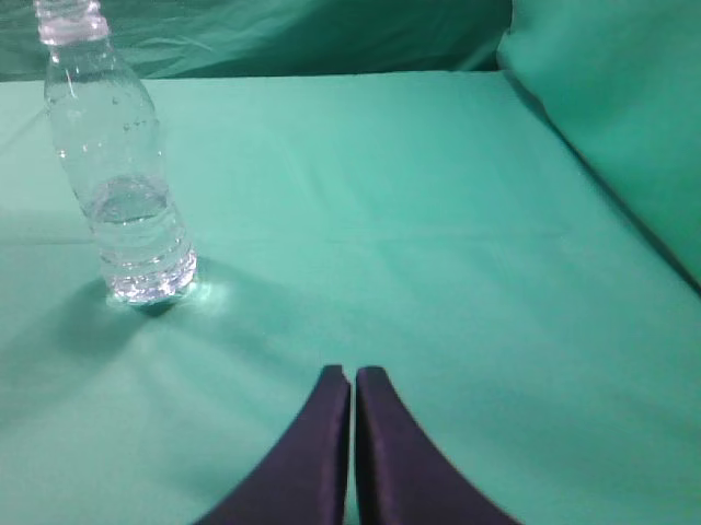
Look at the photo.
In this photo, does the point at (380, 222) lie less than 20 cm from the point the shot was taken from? No
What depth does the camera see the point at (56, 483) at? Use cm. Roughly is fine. 24 cm
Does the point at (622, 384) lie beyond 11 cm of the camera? Yes
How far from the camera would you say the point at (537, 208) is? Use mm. 394 mm
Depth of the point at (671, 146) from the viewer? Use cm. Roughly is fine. 34 cm
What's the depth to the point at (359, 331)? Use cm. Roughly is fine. 31 cm
